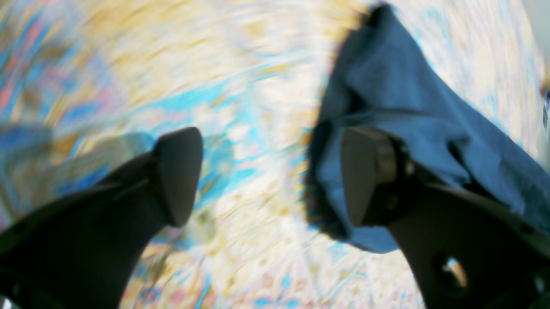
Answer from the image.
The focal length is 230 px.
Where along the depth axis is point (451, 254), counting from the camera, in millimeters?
The depth is 62 millimeters.
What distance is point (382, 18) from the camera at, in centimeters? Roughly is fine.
Roughly 26 centimeters.
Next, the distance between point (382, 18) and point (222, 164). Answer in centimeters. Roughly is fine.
Around 24 centimeters.
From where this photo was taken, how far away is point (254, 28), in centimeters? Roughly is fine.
About 20 centimeters from the camera.
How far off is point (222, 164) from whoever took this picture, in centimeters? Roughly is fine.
The depth is 19 centimeters.
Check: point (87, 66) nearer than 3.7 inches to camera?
No
